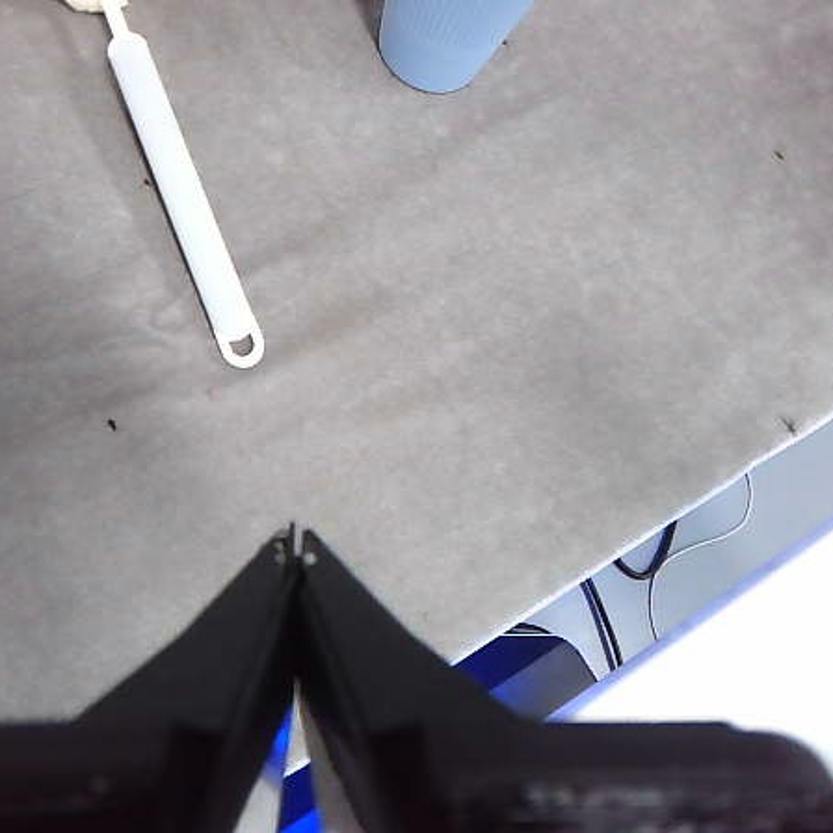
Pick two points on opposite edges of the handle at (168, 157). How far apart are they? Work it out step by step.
Actual size ~ 17.2 cm
Opposite edges: (118, 30), (250, 366)
Apparent size = sqrt((250 - 118)**2 + (366 - 30)**2) = 361 px
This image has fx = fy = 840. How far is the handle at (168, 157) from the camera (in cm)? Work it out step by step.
Distance = focal length * actual size / apparent size = 840 * 17.2 / 361 = 40.0 cm
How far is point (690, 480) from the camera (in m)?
0.387
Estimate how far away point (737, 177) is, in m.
0.455
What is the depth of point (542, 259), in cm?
41.4
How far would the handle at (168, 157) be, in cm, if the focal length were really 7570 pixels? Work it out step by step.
Distance = focal length * actual size / apparent size = 7570 * 17.2 / 361 = 360.7 cm
